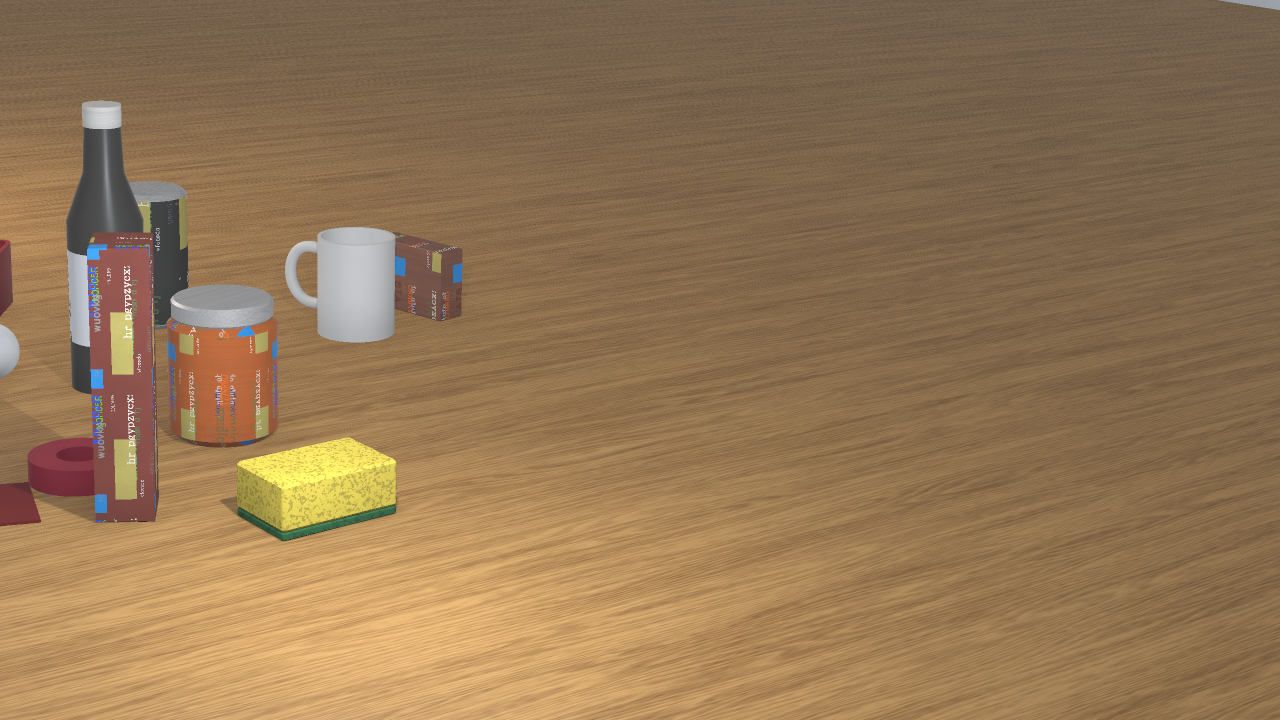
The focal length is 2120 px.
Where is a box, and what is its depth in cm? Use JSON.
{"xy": [123, 376], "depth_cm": 142.0}
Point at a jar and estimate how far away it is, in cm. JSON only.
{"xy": [222, 365], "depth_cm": 157.8}
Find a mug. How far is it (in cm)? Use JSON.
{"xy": [350, 283], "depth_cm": 186.3}
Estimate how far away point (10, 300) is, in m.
1.94
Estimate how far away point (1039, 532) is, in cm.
150.9
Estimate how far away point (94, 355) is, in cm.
141.3
